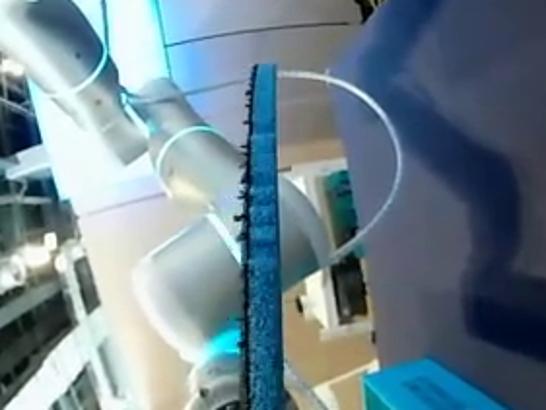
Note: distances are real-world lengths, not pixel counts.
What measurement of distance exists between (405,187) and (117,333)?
217.1cm

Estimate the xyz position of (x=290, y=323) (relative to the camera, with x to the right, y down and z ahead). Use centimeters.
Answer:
(11.2, 74.6, 252.1)

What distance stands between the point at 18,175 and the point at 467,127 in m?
6.827

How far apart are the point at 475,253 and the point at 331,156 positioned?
5.858 feet

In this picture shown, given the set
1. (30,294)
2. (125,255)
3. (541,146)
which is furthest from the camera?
(30,294)

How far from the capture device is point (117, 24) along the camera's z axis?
5.395ft

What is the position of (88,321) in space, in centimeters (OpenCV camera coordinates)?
(-327.9, 191.8, 652.6)

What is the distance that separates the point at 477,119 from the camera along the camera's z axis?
1.549ft

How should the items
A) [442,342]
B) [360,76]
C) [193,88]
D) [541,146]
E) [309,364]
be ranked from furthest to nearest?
[309,364] > [193,88] > [360,76] > [442,342] > [541,146]

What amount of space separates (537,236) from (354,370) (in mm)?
2359

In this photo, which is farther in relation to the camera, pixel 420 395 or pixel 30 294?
pixel 30 294

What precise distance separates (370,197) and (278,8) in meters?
1.636

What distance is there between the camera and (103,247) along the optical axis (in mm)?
2230

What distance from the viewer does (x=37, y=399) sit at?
4805 millimetres

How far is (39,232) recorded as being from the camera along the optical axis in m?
6.561

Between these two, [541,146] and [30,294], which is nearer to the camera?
[541,146]

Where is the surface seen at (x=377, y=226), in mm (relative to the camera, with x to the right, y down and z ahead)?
(227, 41, 877)

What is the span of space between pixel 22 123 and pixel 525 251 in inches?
299.80

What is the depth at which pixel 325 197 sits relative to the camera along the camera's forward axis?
185.2cm

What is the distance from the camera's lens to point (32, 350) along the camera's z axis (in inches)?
218.66

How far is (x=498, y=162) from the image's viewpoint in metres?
0.444

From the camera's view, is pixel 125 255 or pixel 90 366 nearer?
pixel 125 255

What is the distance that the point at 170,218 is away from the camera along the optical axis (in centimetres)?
227.5
